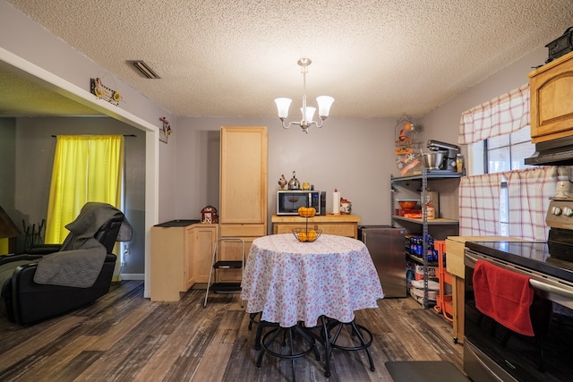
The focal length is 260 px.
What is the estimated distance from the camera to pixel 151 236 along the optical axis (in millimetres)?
3182

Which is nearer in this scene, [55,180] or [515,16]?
[515,16]

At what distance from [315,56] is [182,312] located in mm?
2851

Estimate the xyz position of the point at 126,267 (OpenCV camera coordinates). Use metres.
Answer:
(-2.35, 1.13, 3.88)

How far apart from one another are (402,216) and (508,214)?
1.43 meters

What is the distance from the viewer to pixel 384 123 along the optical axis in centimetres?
398

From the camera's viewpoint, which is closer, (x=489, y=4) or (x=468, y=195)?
(x=489, y=4)

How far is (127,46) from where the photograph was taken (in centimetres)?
206

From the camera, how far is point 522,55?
7.04 feet

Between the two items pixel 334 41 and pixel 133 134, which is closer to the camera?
pixel 334 41

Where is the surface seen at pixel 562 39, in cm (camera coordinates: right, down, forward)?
(159, -87, 152)

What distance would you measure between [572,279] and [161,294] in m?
3.49

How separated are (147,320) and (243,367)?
1.30 meters

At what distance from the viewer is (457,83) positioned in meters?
2.71

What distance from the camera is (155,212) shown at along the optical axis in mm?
3330

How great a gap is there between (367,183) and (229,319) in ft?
8.64

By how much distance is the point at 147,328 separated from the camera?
2.48 meters

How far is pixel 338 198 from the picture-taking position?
3689mm

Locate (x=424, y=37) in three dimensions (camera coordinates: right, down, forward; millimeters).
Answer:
(1002, -1115, 1913)

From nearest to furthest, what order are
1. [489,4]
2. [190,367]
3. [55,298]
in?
[489,4]
[190,367]
[55,298]

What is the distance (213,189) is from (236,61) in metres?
2.11

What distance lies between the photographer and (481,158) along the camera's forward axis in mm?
2732

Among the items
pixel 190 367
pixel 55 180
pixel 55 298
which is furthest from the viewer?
pixel 55 180
